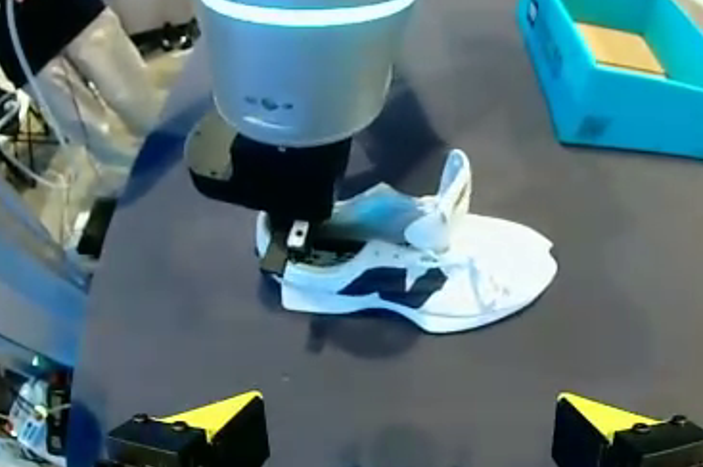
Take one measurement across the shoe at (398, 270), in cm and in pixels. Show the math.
Real size ≈ 22.3 cm
Opposite edges: (309, 311), (506, 222)
Size in pixels = sqrt((506 - 309)^2 + (311 - 222)^2) = 216 px
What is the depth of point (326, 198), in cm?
25.2
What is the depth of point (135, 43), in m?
1.892
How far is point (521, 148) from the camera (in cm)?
52.2
